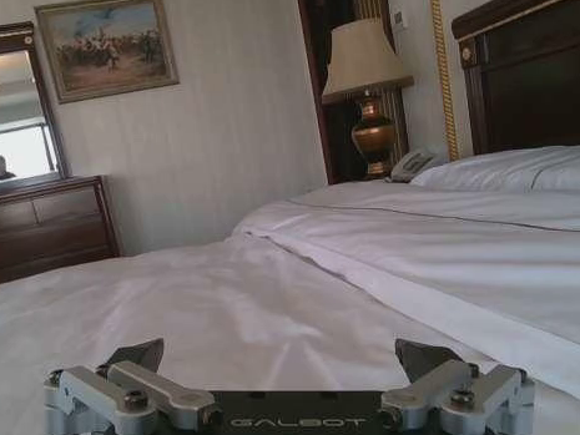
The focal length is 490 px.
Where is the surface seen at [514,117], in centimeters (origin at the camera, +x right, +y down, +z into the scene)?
(78.6, -34.9, 178.1)

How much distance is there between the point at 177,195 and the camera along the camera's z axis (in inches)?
133.17

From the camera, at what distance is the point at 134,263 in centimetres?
128.8

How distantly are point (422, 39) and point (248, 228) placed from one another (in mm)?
1325

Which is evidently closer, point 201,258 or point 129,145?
point 201,258

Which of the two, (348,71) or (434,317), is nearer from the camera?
(434,317)

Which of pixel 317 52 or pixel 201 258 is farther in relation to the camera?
pixel 317 52

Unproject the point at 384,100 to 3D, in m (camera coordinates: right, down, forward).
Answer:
(0.456, -0.566, 2.429)

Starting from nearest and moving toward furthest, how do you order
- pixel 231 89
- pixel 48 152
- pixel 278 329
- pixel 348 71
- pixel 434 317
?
pixel 434 317
pixel 278 329
pixel 348 71
pixel 48 152
pixel 231 89

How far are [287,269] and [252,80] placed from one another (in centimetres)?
279.6

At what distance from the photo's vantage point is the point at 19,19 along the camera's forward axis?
300.1 cm

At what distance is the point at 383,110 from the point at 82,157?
1984 millimetres

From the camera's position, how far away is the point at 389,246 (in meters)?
0.687

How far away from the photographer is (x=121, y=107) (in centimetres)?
322.9

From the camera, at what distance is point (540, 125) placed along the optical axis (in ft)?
5.528

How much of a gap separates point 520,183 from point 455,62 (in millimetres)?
941

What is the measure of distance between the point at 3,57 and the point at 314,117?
6.859 ft

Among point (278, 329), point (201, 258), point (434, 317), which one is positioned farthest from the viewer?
point (201, 258)

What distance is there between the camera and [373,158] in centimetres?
239.6

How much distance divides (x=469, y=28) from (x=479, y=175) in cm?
71.3

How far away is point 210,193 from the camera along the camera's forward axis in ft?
11.309

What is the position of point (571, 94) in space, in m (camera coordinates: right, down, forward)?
(0.853, -0.373, 1.551)

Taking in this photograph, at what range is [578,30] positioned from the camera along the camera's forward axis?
1.483 meters
